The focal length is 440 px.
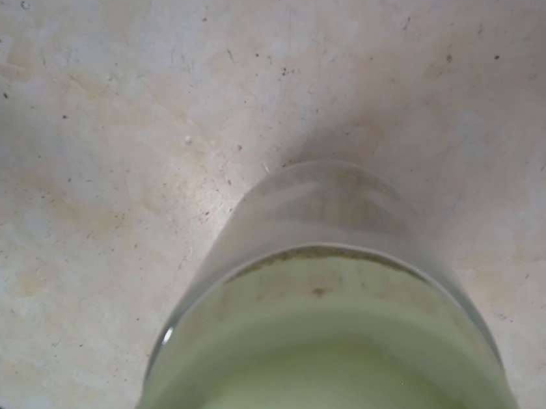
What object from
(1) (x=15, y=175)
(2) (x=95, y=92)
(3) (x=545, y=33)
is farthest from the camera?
(1) (x=15, y=175)

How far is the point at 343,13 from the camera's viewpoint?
0.539 ft

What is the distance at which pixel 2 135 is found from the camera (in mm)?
222

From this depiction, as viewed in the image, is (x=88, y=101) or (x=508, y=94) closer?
(x=508, y=94)

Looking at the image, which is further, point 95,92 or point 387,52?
point 95,92

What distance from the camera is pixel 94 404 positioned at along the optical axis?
0.264 meters

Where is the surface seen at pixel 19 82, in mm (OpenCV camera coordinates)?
(-111, -52, 210)

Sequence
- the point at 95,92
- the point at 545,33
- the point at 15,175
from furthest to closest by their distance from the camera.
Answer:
the point at 15,175, the point at 95,92, the point at 545,33

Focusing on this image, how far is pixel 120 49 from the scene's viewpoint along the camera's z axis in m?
0.193

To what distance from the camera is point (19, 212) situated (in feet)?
0.767

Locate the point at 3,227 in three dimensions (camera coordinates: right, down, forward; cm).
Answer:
(-13.1, 1.0, 23.9)

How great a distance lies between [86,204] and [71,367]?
91 millimetres

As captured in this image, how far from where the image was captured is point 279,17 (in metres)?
0.171

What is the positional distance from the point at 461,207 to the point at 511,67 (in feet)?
0.182

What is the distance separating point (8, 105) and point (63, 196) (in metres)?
0.045

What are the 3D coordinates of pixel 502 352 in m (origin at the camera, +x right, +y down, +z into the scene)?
(0.106, 0.063, 0.191)

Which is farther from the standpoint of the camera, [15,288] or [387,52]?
[15,288]

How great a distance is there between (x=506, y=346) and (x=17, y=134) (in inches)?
9.55

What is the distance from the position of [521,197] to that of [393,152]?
0.182 feet

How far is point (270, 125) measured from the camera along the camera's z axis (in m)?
0.186

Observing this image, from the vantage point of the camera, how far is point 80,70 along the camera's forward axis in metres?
0.201

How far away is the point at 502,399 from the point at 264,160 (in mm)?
131

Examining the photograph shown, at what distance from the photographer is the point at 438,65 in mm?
161
